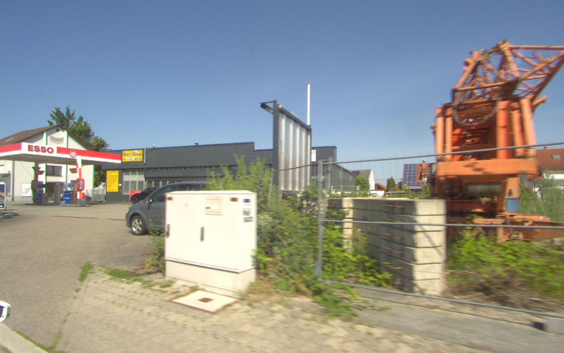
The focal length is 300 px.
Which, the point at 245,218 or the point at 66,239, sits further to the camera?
the point at 66,239

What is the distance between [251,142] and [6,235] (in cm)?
2269

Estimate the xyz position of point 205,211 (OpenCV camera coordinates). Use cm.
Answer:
(-115, 51, 456)

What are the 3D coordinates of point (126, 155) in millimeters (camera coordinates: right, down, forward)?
(-18596, -2443, 36360)

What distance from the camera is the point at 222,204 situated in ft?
14.3

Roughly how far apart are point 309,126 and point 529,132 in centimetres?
927

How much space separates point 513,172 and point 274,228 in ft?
13.0

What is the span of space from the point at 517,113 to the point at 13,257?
9.85 m

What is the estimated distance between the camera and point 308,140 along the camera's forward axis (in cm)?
1338

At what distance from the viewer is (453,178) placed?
5139 millimetres

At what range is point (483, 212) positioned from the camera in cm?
873

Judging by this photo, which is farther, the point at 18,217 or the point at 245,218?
the point at 18,217

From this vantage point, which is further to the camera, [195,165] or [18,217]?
[195,165]

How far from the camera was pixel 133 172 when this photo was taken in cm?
3621

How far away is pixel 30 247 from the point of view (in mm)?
7466

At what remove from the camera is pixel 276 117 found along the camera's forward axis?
9.99 metres

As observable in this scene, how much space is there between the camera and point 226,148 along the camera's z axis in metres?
31.6

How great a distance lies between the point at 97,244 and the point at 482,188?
854 centimetres

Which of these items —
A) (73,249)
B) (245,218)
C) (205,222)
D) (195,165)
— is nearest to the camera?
(245,218)

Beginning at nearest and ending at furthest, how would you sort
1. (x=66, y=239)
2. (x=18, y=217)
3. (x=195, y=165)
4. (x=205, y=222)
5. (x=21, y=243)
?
(x=205, y=222) → (x=21, y=243) → (x=66, y=239) → (x=18, y=217) → (x=195, y=165)

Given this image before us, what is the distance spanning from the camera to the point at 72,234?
9.63 m

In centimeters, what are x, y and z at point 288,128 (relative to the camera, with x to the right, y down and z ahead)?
(24, -165, 1102)

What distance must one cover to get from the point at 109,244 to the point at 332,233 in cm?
575
